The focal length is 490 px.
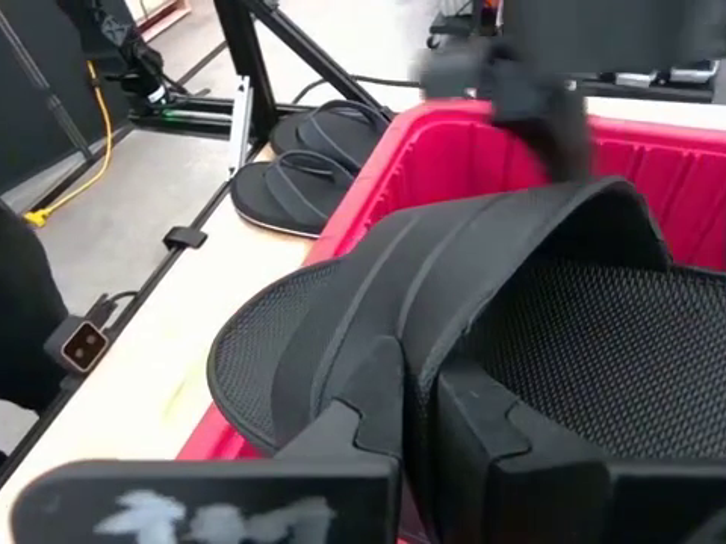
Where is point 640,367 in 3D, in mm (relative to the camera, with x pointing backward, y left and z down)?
(-136, -78, 27)

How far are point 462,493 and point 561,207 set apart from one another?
6.3 cm

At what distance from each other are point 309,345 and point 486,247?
0.050 metres

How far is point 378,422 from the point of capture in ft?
0.216

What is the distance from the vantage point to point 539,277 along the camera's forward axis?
0.161 metres

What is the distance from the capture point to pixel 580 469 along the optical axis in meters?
0.040

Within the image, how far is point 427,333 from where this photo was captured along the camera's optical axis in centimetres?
9.3

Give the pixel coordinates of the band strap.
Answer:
(511, 250)

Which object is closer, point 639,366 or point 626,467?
point 626,467

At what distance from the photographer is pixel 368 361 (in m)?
0.089

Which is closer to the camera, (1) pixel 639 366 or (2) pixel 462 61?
(1) pixel 639 366

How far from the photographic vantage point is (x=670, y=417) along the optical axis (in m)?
0.127

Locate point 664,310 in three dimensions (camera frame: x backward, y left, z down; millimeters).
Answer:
(-145, -90, 12)

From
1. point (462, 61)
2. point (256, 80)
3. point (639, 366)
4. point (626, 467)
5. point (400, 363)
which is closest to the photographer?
point (626, 467)

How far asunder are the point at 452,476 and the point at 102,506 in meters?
0.053

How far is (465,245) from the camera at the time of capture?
0.107 metres

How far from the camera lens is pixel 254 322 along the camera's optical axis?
0.528 ft
